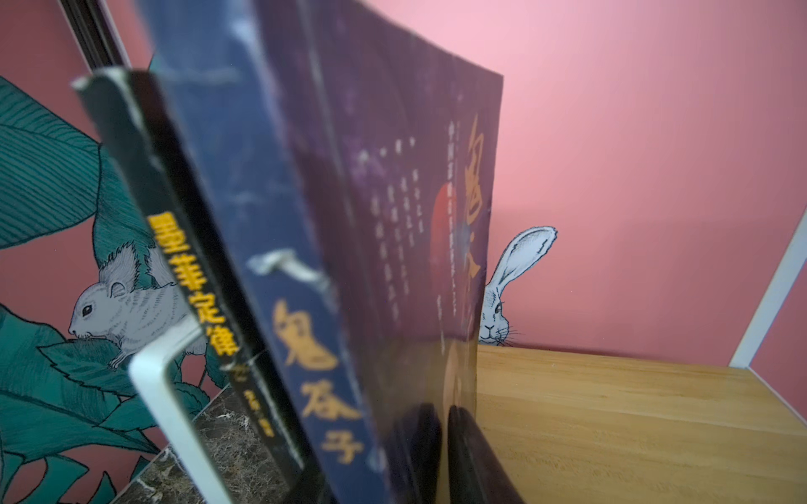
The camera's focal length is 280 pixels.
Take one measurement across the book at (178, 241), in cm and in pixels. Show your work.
Physical size ≈ 10.0 cm
Edges: (105, 68), (266, 447)
Size in the image = √((266 - 105)² + (447 - 68)²) = 412 px
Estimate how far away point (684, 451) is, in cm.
17.8
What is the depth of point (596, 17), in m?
0.273
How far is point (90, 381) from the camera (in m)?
0.418
